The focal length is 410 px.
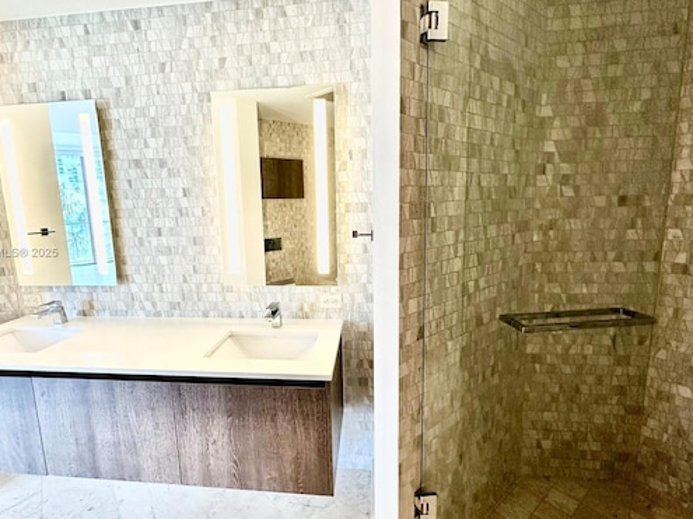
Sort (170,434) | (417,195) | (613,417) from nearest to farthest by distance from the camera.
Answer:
(417,195) < (170,434) < (613,417)

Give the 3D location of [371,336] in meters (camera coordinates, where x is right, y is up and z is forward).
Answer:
(0.13, -0.40, 2.17)

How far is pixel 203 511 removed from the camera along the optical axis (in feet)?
6.75

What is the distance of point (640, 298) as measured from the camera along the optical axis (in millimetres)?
1926

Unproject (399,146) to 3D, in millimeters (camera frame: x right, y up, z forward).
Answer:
(170, 369, 1330)

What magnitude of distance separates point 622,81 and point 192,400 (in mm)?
2225

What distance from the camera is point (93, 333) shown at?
208 centimetres

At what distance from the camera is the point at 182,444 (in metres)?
1.69

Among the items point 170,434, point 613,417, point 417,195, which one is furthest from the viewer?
point 613,417

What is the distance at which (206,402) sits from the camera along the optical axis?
1.65 metres

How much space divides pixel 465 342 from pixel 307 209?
3.22 ft

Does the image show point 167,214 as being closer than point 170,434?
No

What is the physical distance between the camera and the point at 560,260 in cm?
191

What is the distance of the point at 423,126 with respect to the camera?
1.38 m

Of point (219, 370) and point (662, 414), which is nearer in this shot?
point (219, 370)

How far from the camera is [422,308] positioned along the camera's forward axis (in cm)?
149

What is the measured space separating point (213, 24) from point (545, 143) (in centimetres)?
167

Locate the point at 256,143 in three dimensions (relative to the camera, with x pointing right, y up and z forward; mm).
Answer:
(-458, 591, 2042)

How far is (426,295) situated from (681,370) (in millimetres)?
1410

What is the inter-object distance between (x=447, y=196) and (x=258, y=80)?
1.17m

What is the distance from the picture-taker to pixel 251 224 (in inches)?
82.9

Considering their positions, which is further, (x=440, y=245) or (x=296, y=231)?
(x=296, y=231)

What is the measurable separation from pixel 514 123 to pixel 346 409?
1641mm
